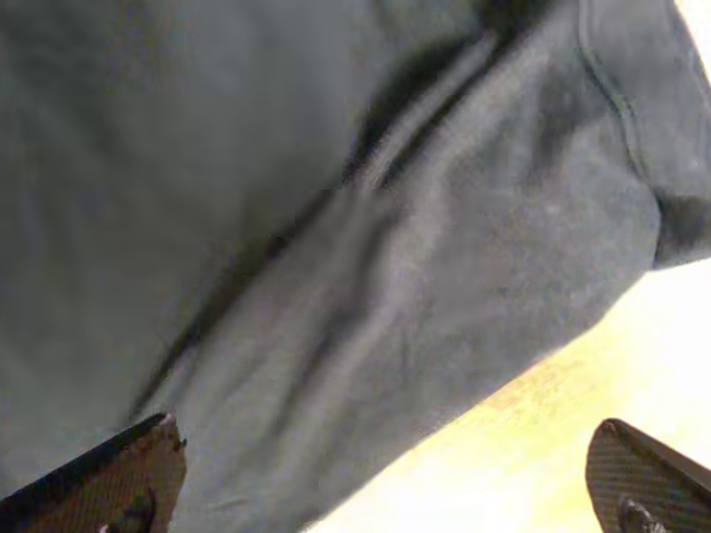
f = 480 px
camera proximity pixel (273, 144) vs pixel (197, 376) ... pixel (273, 144)
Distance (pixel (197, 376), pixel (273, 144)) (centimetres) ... 12.0
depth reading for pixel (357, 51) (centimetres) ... 16.8
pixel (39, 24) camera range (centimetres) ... 19.3
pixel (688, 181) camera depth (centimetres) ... 15.7
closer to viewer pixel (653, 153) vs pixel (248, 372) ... pixel (653, 153)
